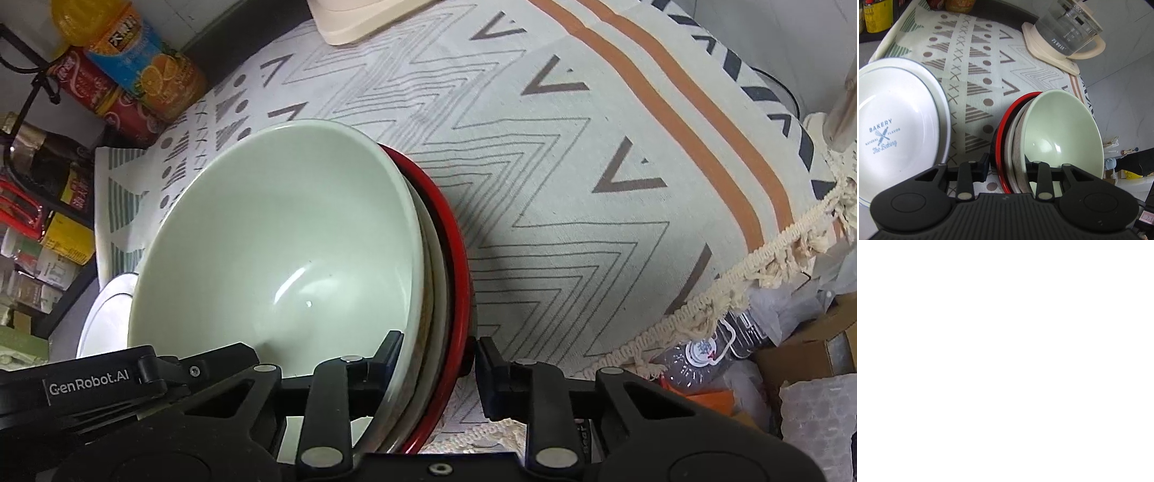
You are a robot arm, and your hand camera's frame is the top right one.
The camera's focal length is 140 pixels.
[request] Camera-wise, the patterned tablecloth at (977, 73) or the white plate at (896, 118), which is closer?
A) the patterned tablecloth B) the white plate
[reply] B)
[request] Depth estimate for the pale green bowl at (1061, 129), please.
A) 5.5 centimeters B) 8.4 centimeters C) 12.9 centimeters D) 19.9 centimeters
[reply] D)
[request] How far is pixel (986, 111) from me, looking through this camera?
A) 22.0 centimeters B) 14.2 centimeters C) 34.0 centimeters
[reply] A)
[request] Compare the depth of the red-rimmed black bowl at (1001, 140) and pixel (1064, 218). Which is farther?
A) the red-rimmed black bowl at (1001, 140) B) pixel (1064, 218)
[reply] A)
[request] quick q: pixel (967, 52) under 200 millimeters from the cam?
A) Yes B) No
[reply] B)
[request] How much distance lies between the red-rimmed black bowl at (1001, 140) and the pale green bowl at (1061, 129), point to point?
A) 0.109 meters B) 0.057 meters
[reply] A)
